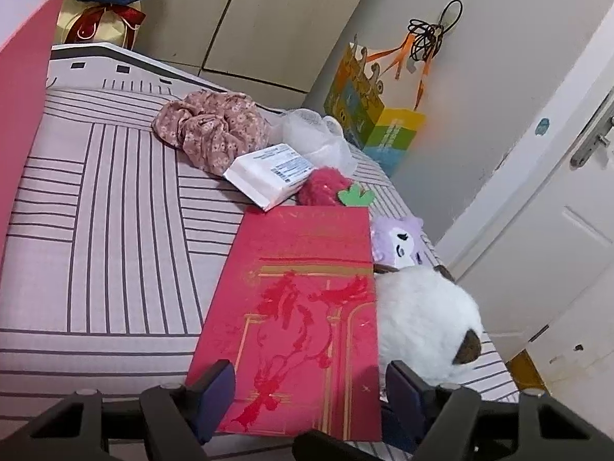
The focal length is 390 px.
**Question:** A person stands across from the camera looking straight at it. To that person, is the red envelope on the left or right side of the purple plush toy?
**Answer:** right

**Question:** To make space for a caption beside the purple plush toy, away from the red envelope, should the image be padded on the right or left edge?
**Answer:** right

